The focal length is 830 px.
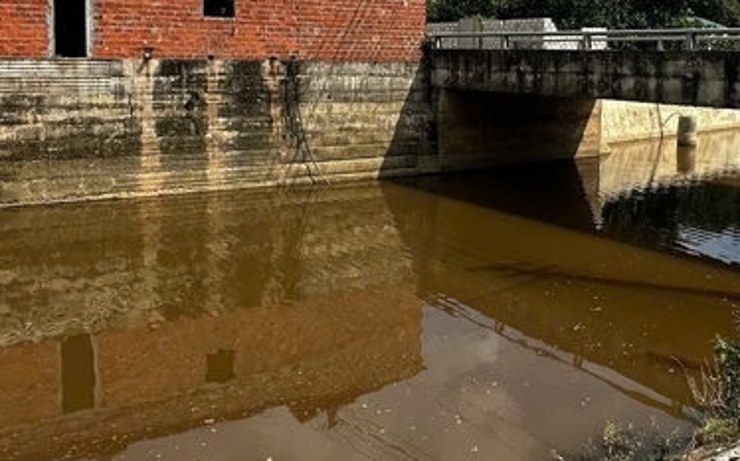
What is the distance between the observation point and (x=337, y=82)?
63.0ft

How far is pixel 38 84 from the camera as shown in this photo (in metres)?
16.4

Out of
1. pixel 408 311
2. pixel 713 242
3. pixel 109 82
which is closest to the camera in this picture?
pixel 408 311

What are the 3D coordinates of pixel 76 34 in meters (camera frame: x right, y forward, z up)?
(-5.90, 17.44, 4.00)

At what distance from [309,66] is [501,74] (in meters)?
4.31

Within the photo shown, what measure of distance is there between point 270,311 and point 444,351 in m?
2.61

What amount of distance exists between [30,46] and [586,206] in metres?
11.5

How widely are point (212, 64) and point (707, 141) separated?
18422 mm

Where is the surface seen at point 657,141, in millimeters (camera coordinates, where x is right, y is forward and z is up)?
(9929, 27847, 3062)

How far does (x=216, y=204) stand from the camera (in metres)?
17.2

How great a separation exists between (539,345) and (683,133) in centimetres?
2071

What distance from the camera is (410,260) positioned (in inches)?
527

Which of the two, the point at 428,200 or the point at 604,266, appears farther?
the point at 428,200

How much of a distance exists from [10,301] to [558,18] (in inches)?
1383

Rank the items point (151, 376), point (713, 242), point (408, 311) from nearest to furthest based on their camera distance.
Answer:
point (151, 376)
point (408, 311)
point (713, 242)

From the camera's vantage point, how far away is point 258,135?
18431mm

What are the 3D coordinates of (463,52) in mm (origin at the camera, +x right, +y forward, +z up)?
(2259, 19360, 4181)

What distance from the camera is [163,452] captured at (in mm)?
7214

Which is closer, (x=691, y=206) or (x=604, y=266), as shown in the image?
(x=604, y=266)

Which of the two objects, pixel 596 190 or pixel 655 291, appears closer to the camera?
pixel 655 291

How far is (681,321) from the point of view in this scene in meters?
9.88

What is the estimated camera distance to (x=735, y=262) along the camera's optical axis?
1252 centimetres

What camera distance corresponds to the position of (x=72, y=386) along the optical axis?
879 centimetres
